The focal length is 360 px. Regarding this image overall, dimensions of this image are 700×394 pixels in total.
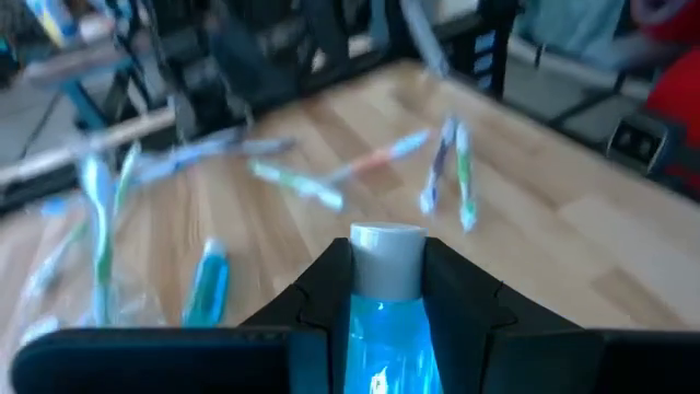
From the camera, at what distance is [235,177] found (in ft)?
1.658

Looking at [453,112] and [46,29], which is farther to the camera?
[46,29]

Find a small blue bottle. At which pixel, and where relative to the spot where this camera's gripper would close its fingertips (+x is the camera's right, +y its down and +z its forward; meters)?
(383, 327), offset (-0.001, 0.017, -0.010)

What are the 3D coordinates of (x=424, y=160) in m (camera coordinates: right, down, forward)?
(0.091, -0.051, 0.447)

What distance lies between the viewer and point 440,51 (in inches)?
24.52

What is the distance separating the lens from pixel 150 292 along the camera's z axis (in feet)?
1.217

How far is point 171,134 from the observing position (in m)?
0.623

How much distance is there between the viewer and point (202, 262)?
0.360 m

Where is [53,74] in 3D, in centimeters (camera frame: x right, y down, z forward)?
(-113.2, -47.5, 132.6)

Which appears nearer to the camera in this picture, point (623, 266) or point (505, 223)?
point (623, 266)

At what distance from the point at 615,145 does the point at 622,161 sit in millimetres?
18

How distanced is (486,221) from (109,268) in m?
0.335

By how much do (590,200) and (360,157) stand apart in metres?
0.268

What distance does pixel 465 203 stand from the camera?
0.367m

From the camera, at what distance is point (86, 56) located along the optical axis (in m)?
1.338

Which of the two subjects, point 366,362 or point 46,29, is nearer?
point 366,362

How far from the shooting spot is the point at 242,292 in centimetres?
34.7

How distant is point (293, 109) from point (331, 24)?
358 millimetres
